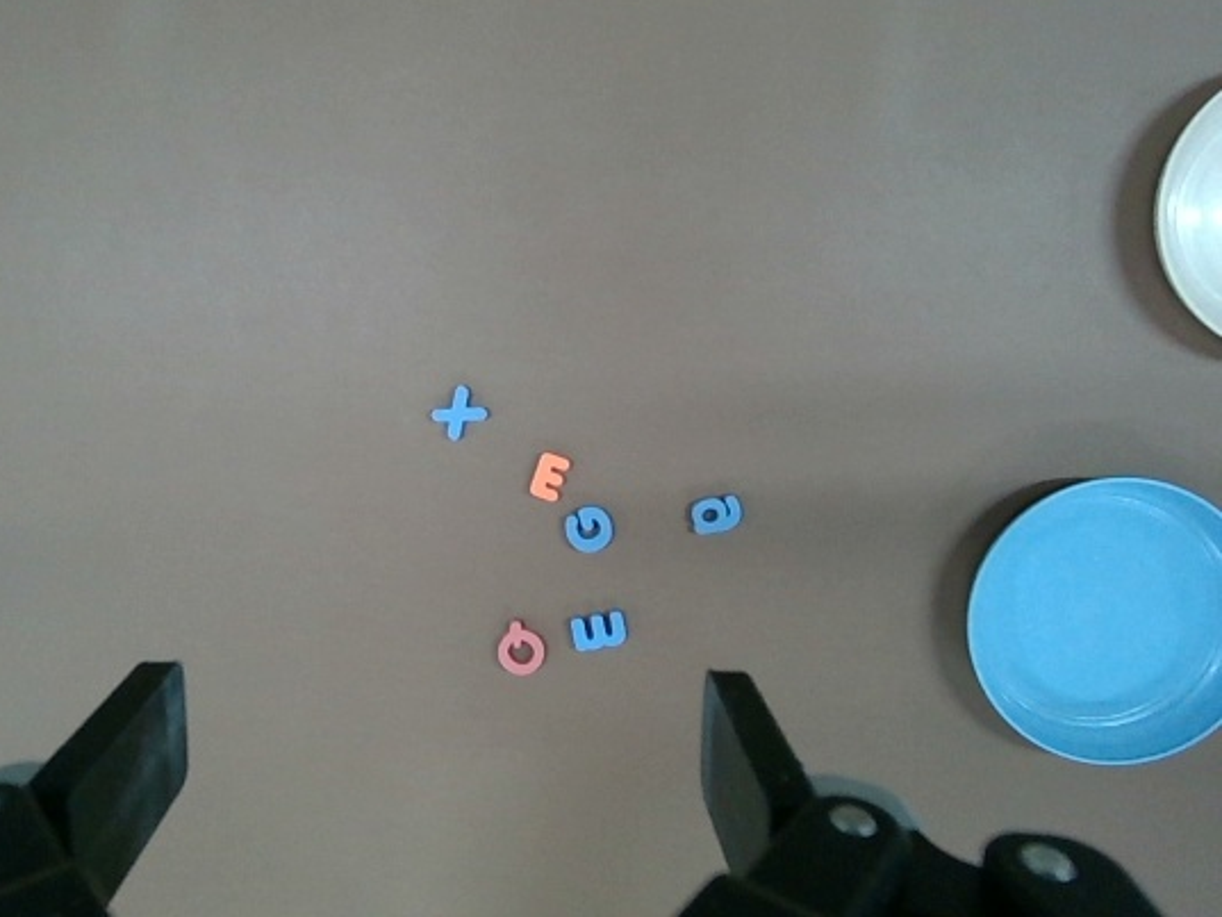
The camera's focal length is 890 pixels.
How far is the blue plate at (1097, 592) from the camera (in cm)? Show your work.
Real span ≈ 19.6 cm
Opposite edges: (1094, 481), (1094, 763)
Apparent span = 763 - 481 = 282 px
Distance = focal length * real span / apparent span = 890 * 19.6 / 282 = 61.9 cm
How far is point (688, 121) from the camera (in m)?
0.606
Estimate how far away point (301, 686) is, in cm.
64.0
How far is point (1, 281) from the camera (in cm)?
63.0
